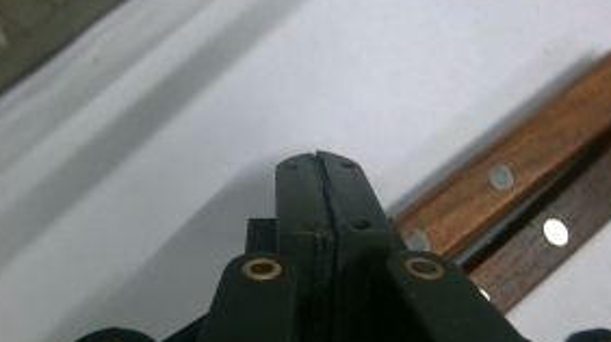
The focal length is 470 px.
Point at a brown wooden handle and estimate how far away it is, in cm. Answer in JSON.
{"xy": [508, 172], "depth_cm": 10.9}
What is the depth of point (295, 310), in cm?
6.4
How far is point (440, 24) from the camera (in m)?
0.132
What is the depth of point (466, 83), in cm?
12.6
